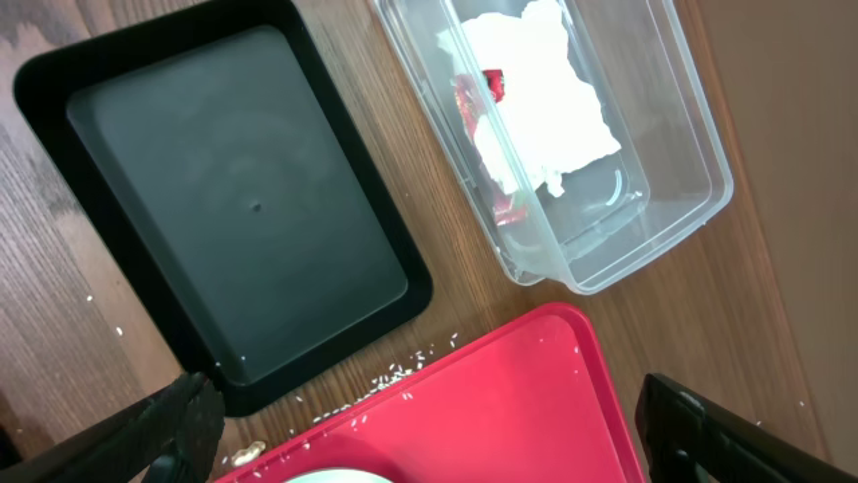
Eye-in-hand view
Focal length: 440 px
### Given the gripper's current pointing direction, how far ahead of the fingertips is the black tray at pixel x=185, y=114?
26.6 cm

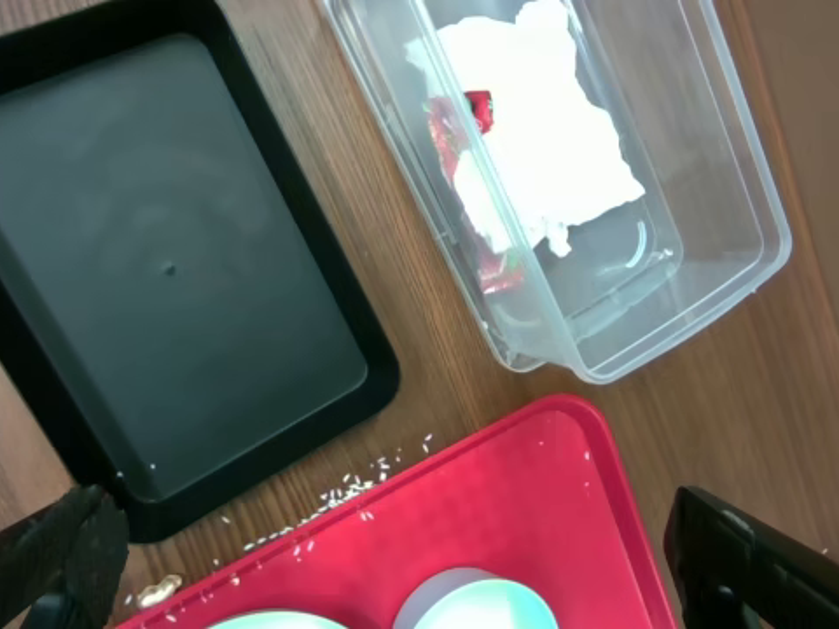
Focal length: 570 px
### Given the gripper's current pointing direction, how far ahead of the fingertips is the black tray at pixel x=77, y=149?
26.6 cm

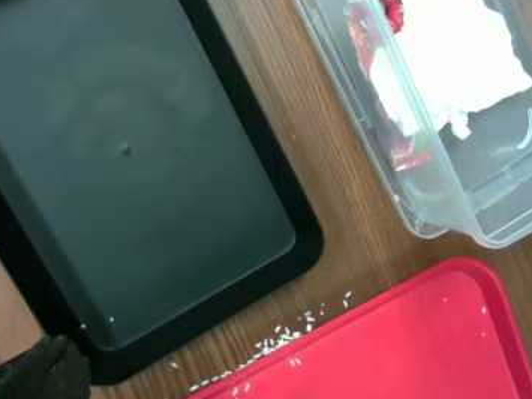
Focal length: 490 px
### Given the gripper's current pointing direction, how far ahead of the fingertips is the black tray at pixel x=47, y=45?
26.7 cm

